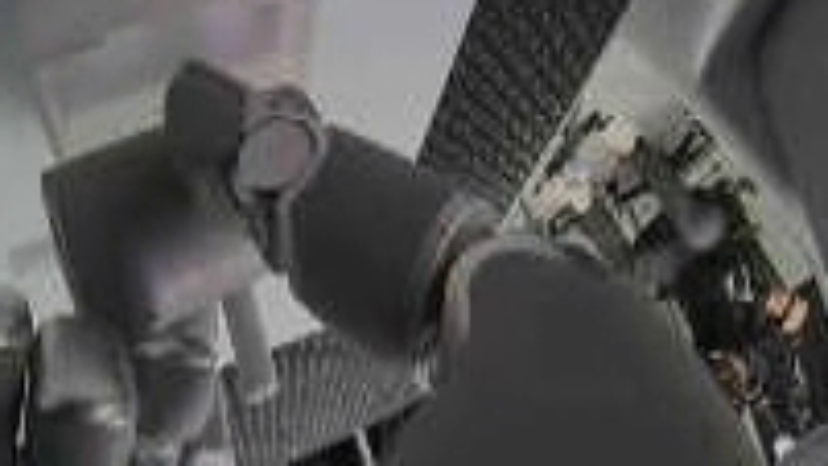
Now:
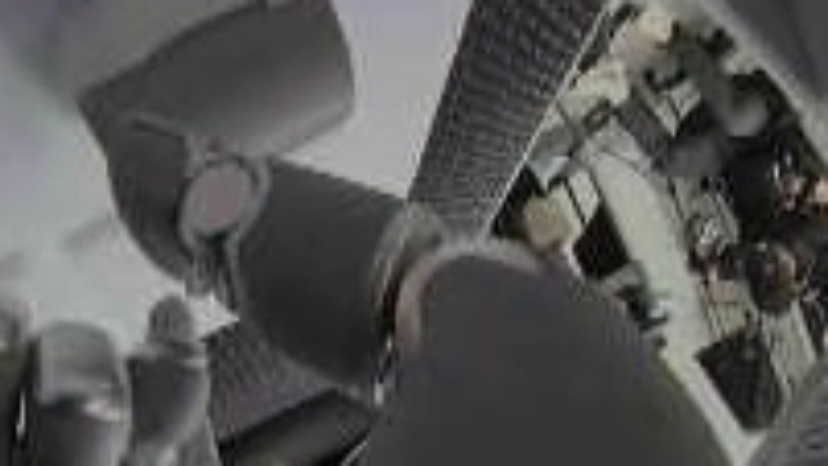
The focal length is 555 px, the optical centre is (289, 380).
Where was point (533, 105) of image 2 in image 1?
[507, 183]
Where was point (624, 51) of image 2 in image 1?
[587, 161]
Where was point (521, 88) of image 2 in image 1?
[495, 163]
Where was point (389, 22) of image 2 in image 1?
[368, 61]
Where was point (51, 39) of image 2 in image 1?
[7, 6]
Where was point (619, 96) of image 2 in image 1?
[582, 204]
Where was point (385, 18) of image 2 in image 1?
[364, 55]
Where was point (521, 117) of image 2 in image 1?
[492, 193]
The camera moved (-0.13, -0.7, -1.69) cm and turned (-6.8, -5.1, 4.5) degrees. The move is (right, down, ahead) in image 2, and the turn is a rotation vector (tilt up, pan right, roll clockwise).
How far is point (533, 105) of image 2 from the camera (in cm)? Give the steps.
In image 1: (507, 183)
Lens distortion: too large to triangulate
Estimated depth ≈ 27.4 cm
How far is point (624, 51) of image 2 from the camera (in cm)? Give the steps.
In image 1: (587, 161)
Lens distortion: too large to triangulate
Estimated depth ≈ 160.8 cm
